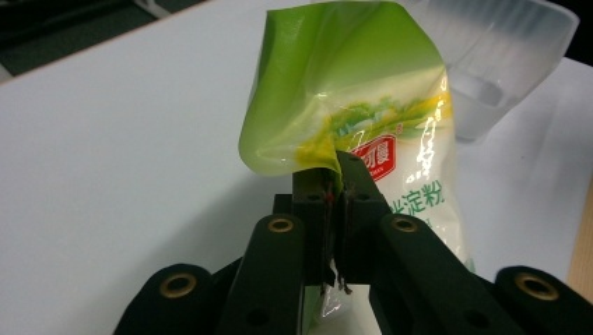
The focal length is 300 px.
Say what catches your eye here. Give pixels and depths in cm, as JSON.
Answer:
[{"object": "pouch", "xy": [378, 131], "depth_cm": 13.5}]

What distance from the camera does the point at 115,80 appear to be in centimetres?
32.4

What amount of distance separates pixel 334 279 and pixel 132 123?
0.270m

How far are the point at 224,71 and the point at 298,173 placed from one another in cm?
27.9

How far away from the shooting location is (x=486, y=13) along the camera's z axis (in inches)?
12.94

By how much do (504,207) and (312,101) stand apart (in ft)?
0.764

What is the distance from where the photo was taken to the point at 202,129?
0.289m

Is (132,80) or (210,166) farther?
(132,80)

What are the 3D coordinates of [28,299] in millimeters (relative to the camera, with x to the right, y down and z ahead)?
(-169, 83, 191)

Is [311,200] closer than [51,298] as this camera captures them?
Yes

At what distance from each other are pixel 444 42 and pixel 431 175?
11.89 inches

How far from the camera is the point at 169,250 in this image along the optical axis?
0.216 m

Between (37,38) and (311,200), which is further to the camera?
(37,38)

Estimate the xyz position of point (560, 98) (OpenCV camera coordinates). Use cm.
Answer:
(31.1, -8.2, 35.5)

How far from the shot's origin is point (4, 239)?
0.698ft

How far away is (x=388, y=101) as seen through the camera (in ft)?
0.431

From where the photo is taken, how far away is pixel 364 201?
3.13 inches

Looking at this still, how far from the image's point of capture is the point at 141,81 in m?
0.324
